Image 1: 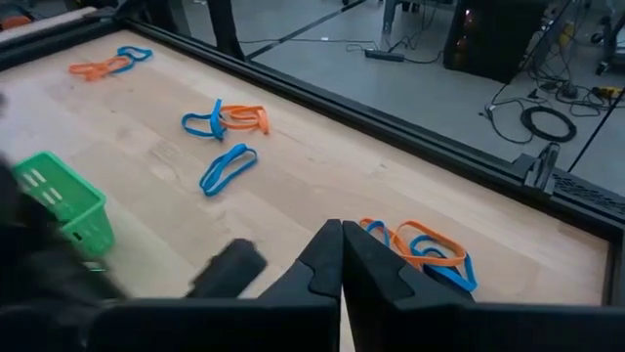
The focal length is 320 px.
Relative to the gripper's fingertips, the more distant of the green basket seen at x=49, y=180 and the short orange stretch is the green basket.
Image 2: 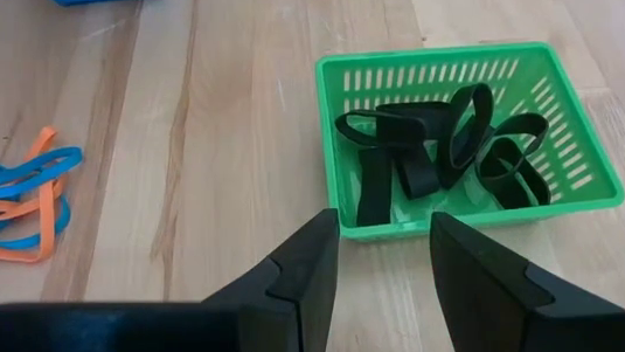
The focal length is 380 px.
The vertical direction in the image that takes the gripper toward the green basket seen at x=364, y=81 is up.
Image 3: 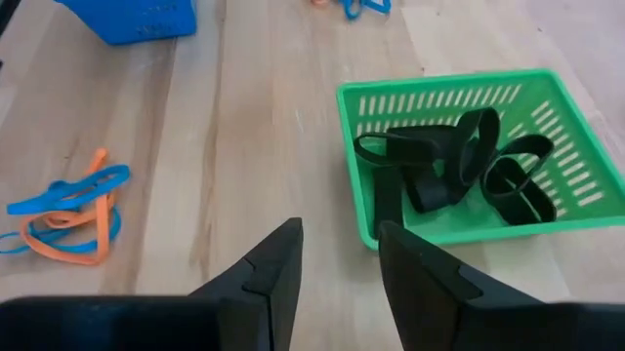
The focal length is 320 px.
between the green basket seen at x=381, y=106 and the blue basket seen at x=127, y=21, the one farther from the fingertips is the blue basket.
